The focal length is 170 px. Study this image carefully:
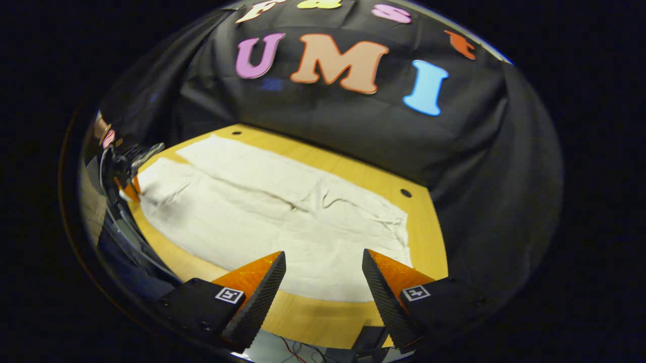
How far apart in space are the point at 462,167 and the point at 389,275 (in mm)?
802

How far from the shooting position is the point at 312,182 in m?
0.484

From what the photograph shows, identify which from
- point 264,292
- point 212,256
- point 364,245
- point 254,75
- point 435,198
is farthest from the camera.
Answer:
point 435,198

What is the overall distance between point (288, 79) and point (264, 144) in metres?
0.347

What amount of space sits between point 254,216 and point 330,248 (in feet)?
0.591

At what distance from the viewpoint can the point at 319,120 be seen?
64.1 centimetres

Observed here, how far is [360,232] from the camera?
1.170 ft

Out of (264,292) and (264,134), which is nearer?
(264,292)

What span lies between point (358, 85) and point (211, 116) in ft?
2.405

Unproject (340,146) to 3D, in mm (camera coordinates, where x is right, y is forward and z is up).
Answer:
(76, 693, 197)

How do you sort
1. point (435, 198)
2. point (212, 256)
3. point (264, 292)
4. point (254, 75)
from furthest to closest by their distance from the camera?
1. point (435, 198)
2. point (254, 75)
3. point (212, 256)
4. point (264, 292)

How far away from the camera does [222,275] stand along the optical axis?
0.196 meters

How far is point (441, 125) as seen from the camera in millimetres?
509

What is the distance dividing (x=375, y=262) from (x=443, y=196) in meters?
0.808

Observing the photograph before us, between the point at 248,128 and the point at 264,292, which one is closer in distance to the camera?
the point at 264,292

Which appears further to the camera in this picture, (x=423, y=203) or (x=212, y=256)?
(x=423, y=203)

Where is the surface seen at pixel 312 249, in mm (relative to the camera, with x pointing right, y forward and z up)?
(-22, 293, -141)

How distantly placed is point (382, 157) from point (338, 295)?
62.0cm

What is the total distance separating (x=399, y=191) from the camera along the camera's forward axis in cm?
58.2

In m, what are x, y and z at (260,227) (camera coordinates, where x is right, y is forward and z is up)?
(-0.132, 0.309, -0.098)

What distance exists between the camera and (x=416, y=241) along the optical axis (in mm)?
374

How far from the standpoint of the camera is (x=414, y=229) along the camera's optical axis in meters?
0.418

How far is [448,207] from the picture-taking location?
693 mm
